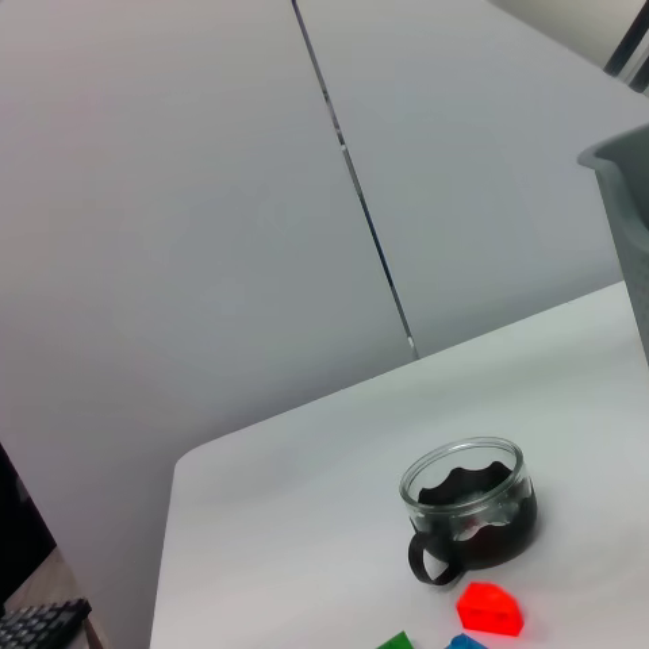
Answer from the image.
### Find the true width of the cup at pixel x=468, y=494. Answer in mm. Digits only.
74

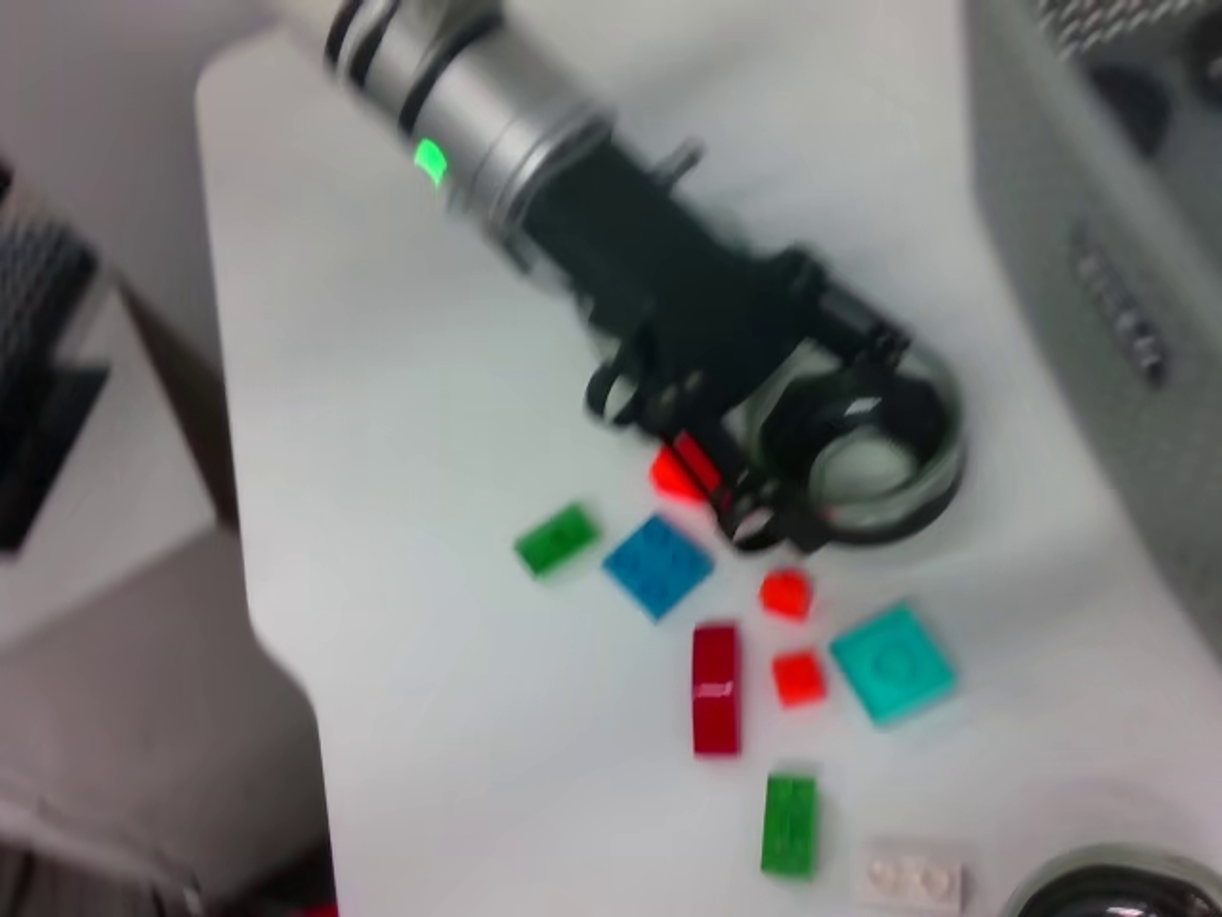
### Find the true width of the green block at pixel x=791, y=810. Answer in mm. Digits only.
17

